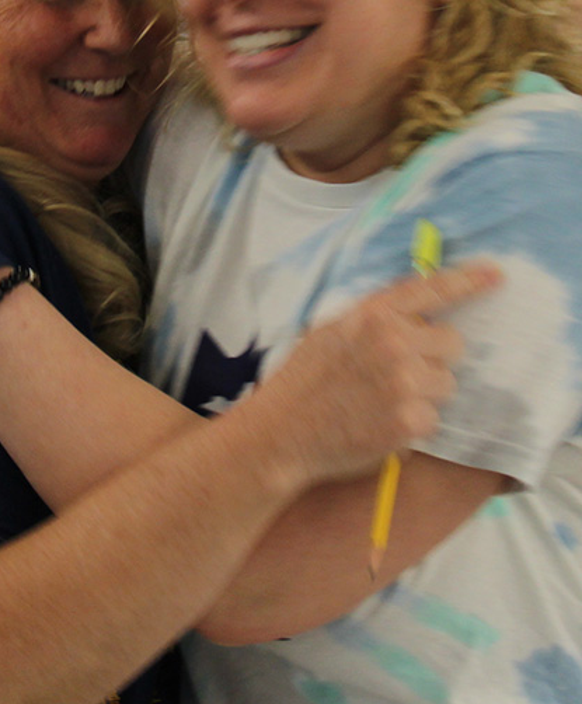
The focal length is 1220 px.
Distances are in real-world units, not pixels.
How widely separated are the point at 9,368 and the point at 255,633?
29 centimetres

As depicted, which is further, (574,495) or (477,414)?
(574,495)

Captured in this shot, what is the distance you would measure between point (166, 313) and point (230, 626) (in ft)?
1.33

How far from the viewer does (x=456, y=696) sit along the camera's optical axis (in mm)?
1068

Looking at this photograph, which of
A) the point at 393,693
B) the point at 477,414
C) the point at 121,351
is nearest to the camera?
the point at 477,414

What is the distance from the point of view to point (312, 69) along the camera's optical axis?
1139mm

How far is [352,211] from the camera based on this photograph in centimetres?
116

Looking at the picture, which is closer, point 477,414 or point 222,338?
point 477,414

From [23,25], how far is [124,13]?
125mm

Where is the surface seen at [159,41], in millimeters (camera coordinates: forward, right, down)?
(1518, -166, -391)

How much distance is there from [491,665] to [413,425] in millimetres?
315

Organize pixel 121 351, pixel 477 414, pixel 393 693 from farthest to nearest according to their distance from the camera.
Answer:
pixel 121 351 > pixel 393 693 > pixel 477 414

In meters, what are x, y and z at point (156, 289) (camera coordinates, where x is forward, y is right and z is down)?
(1.34, -0.15, -0.07)

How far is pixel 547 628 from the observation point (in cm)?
108

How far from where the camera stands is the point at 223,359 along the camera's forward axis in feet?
3.94

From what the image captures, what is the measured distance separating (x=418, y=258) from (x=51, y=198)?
0.47 m

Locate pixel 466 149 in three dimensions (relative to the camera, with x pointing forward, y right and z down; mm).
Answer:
(1016, 146, -169)

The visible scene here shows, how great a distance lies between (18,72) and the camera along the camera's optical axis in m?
1.41

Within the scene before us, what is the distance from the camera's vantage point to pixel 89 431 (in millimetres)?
966

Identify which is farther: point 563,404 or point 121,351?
point 121,351

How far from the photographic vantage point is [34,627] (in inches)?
35.8

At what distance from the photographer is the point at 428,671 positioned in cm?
107

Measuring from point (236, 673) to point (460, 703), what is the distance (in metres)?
0.23
